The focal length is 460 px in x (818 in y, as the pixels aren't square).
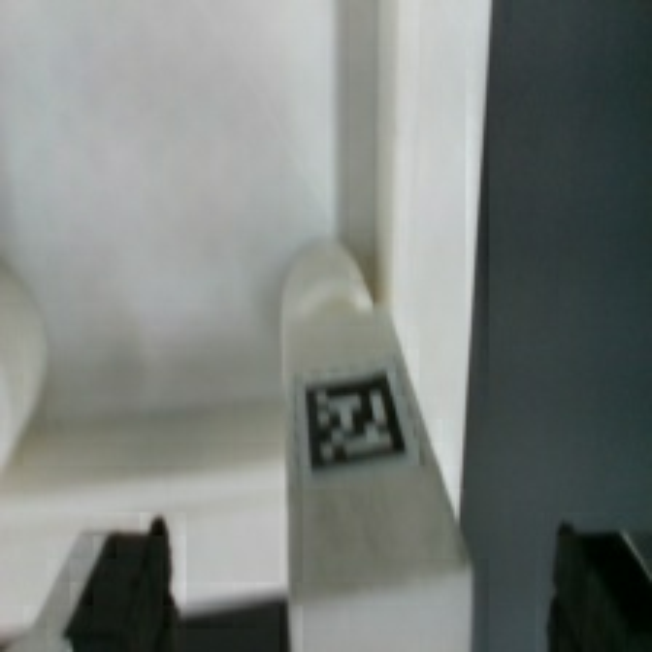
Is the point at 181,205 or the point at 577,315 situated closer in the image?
the point at 181,205

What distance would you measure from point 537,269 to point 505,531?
2.67 inches

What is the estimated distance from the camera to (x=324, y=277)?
0.149m

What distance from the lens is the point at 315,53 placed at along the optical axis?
155mm

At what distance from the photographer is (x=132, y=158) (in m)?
0.154

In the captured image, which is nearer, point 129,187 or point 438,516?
point 438,516

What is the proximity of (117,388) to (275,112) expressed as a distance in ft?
0.264

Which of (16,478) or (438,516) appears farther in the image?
(16,478)

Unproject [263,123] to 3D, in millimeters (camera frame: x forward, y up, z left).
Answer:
(157, 38, 23)

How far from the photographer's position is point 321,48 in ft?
0.508

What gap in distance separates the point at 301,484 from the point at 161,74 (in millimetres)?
100

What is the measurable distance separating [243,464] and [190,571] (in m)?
0.027

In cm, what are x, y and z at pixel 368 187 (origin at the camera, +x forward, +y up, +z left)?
(16.5, 2.7, -1.4)

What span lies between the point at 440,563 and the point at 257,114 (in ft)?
0.359

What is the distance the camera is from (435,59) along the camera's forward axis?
134 mm

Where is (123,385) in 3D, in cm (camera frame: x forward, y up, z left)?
(16.8, -1.3, 7.5)

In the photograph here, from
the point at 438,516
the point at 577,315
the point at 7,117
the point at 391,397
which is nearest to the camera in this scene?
the point at 438,516

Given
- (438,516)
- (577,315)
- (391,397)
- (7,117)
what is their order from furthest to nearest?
(577,315) → (7,117) → (391,397) → (438,516)

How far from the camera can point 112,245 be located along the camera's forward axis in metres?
0.159

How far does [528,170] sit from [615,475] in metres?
0.094

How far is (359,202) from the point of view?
16.6 cm

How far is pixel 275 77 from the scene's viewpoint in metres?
0.155

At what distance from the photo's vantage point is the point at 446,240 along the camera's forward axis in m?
0.144
